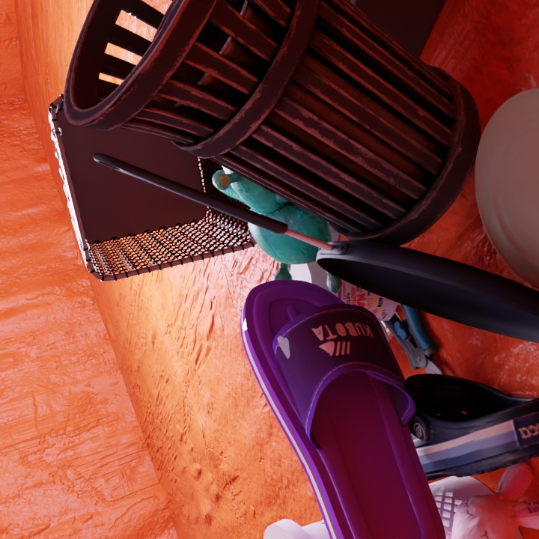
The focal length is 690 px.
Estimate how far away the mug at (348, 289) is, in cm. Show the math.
Edge pixels: (331, 237), (396, 314)
Physical size ~ 10.2 cm
Size in the image = sqrt((396 - 331)**2 + (314 - 237)**2) = 101 px
Depth = focal length * physical size / size in the image = 690 * 10.2 / 101 = 69.7 cm
